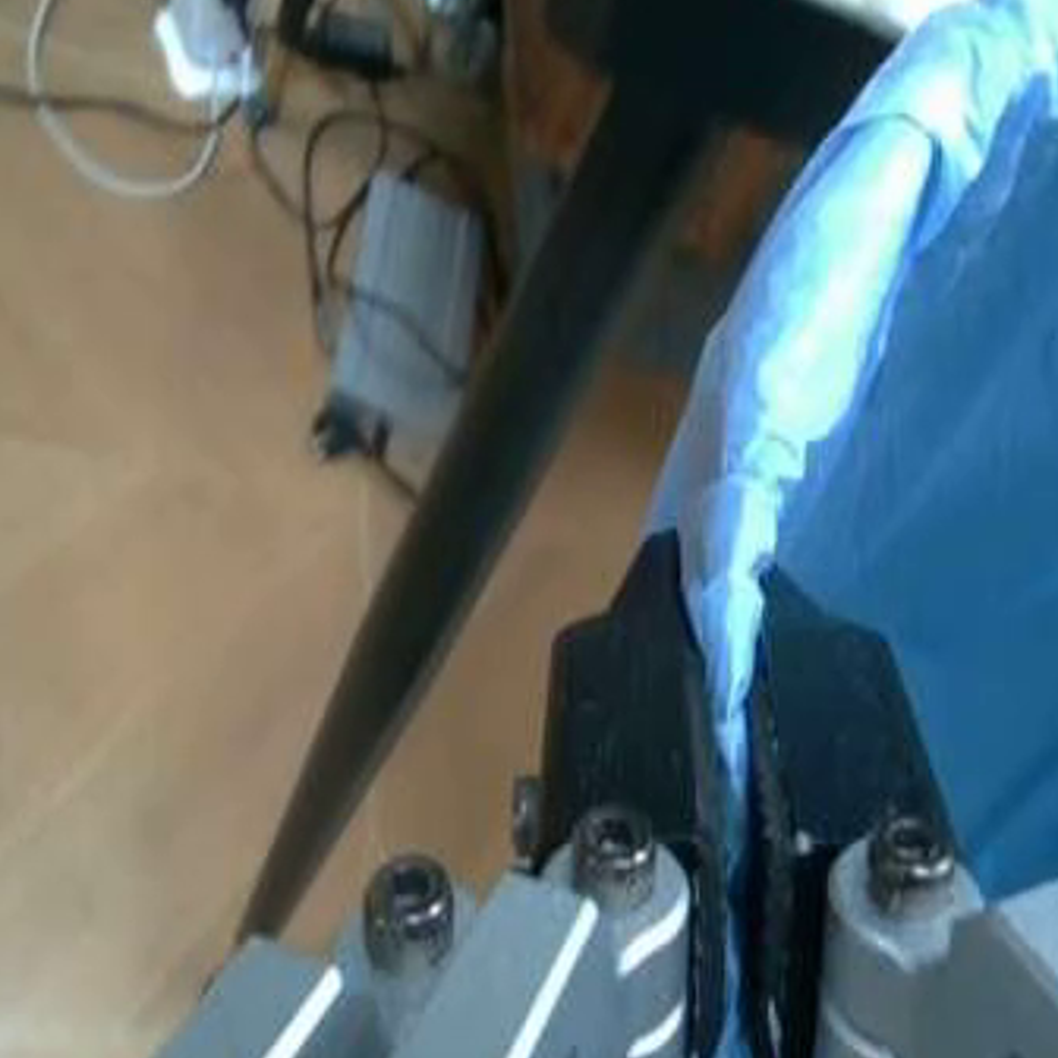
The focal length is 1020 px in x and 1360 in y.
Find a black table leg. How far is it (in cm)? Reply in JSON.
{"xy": [643, 143], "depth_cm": 36.9}
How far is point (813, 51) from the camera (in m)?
0.27
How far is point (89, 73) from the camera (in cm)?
108.8
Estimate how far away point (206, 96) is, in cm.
113.7
